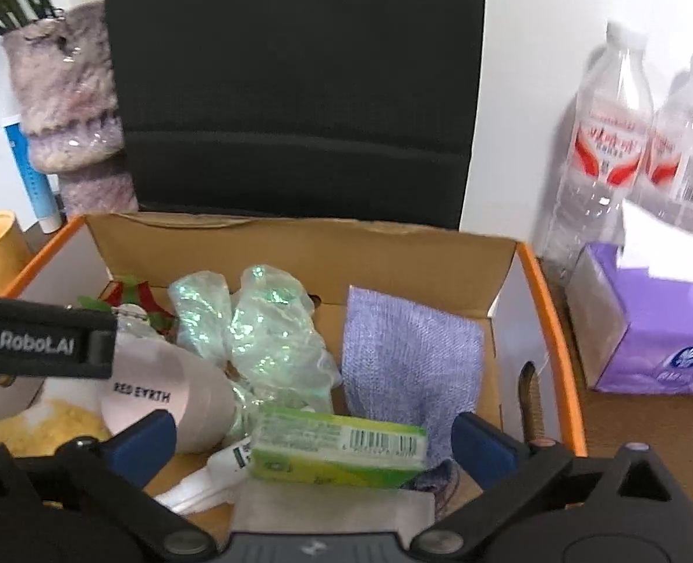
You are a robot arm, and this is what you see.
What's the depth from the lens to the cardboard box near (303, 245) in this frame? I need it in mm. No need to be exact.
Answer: ~286 mm
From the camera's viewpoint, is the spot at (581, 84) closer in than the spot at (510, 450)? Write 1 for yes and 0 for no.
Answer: 0
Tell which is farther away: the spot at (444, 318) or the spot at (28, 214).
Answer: The spot at (28, 214)
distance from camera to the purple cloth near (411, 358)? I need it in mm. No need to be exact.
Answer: ~253 mm
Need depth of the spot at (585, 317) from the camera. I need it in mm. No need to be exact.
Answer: ~278 mm
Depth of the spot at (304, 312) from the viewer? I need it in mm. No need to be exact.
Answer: ~251 mm
